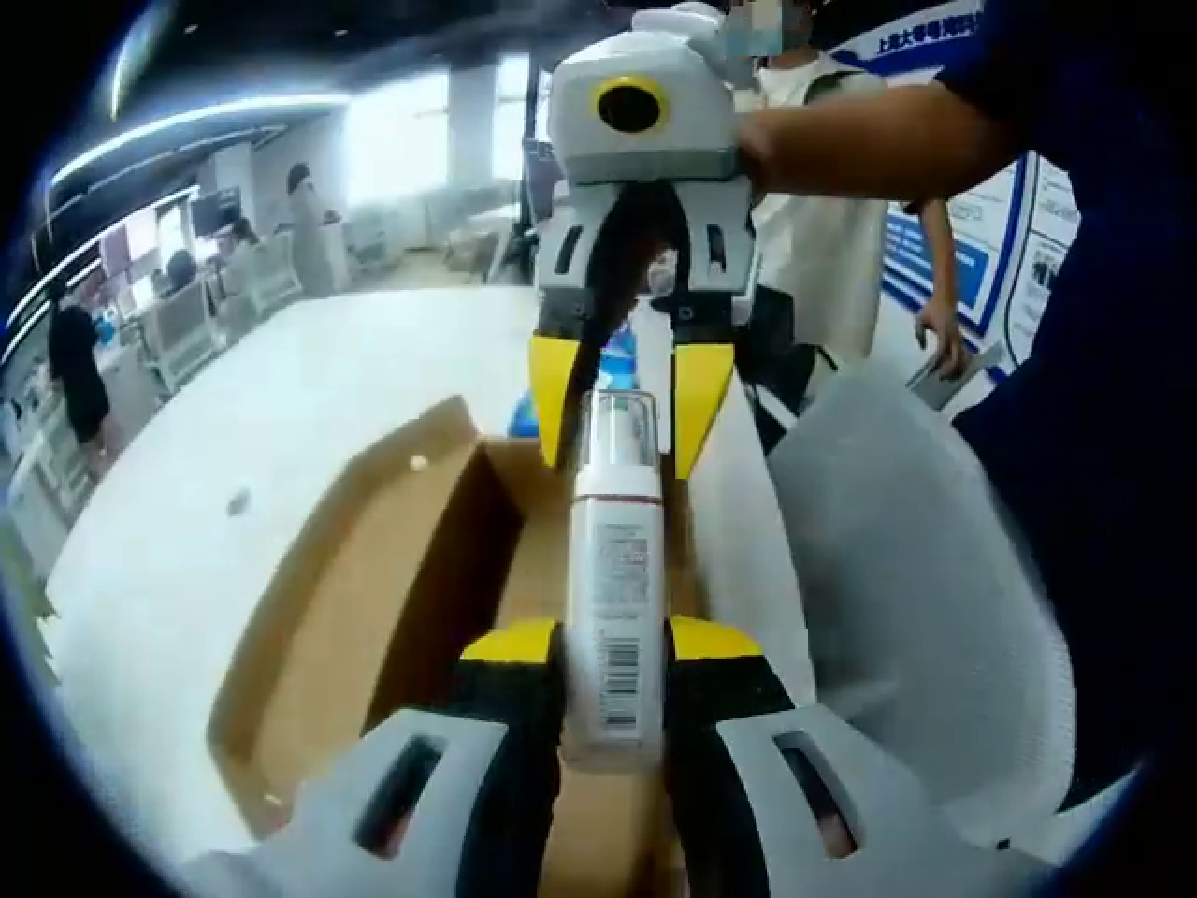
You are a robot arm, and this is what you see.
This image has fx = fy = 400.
**Question:** Please work out how wide the white bottle is.
A) 1.1 in
B) 1.6 in
C) 2.4 in
**Answer:** A

**Question:** How far into the scene is the white bottle, counting from the camera?
A) 8.4 in
B) 3.9 in
C) 2.7 in
D) 5.7 in
**Answer:** B

